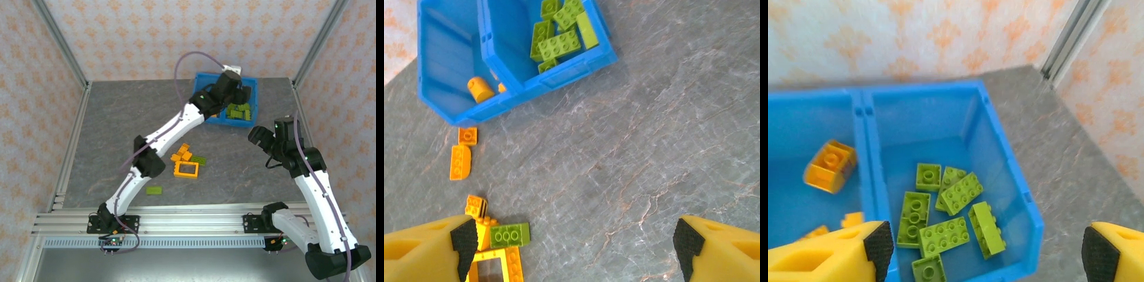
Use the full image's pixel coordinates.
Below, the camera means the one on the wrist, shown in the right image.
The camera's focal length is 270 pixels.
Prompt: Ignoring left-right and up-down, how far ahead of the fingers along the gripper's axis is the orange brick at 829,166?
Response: ~20.0 cm

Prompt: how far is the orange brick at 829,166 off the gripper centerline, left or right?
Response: left 18.9 cm

